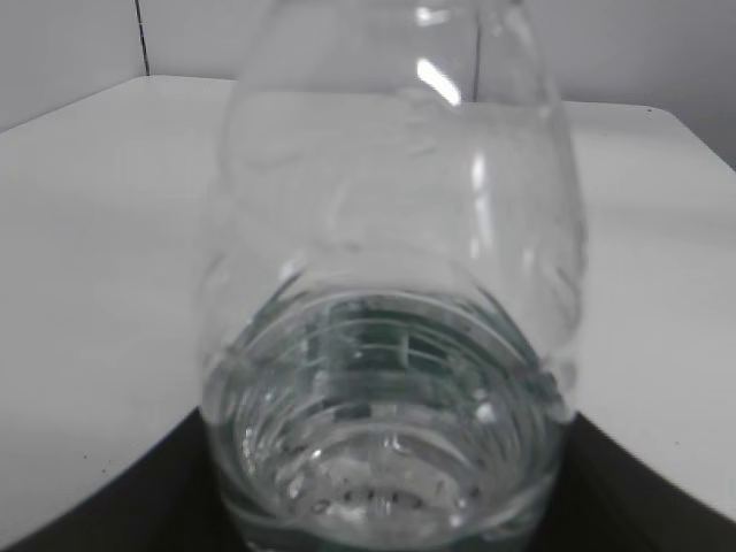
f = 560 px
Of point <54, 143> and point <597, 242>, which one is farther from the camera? Point <54, 143>.
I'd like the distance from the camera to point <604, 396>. Approx. 22.5 cm.
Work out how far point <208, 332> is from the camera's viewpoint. Approx. 25.2 cm.
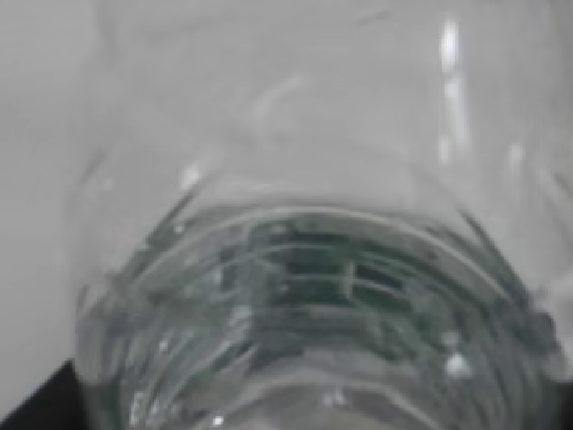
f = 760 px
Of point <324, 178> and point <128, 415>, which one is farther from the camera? Point <324, 178>.
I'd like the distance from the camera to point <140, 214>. Approx. 27.6 cm.
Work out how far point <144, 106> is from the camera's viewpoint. Approx. 34.2 cm.
